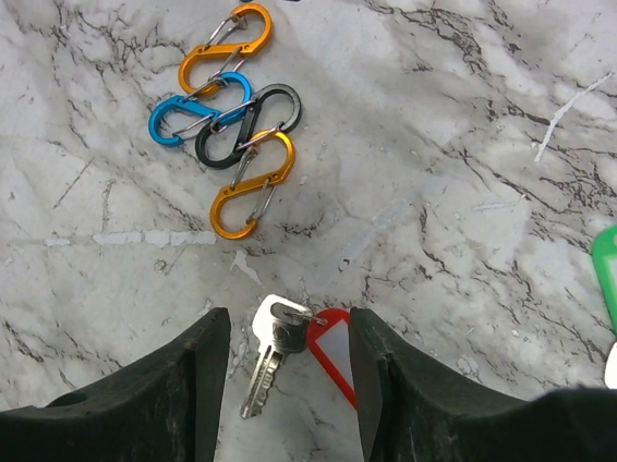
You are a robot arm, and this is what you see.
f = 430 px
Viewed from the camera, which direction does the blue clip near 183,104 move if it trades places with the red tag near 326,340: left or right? right
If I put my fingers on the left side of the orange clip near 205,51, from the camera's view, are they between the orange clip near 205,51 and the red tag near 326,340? no
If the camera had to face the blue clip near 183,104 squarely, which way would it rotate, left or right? left
